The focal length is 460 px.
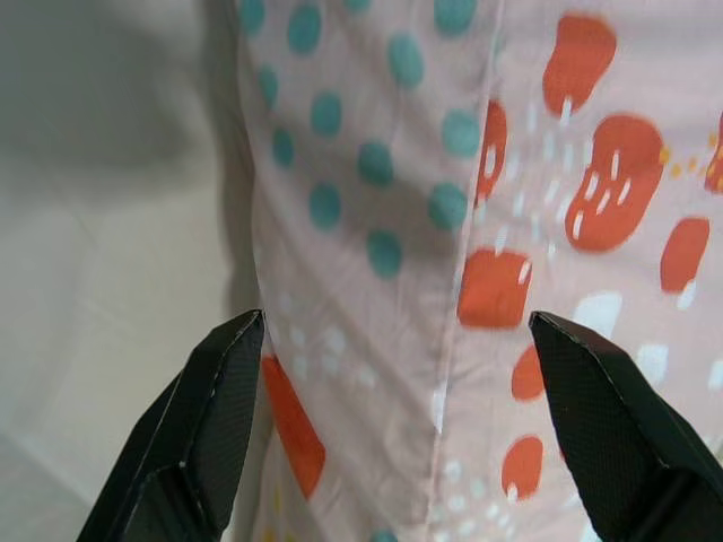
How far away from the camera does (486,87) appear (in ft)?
0.392

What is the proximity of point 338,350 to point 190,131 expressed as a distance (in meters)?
0.102

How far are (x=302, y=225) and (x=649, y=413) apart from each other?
0.105 m

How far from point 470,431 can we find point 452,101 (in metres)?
0.110

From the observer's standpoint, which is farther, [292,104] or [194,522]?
[292,104]

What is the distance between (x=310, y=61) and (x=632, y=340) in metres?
0.152

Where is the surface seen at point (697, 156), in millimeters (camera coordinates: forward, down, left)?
(155, -37, -114)

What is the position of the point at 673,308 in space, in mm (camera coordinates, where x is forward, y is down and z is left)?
(178, 17, -123)

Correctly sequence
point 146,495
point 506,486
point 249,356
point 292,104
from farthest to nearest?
point 506,486, point 292,104, point 249,356, point 146,495

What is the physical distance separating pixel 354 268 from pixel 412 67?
0.060 m

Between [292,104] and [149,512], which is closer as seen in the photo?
[149,512]

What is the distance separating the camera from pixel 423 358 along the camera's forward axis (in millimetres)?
151

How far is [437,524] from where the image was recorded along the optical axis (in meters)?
0.169

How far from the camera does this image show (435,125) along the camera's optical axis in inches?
4.76

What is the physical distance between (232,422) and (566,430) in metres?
0.068

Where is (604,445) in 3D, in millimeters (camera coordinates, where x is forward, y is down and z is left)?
(81, 32, -43)

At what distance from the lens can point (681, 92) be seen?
13.9 centimetres

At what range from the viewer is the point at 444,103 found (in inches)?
4.69

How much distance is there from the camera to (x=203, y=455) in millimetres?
73

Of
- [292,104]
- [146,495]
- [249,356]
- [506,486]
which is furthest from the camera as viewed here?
[506,486]

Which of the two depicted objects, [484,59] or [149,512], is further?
[484,59]

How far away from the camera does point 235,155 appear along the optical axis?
18.9 centimetres

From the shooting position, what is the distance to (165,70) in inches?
6.64
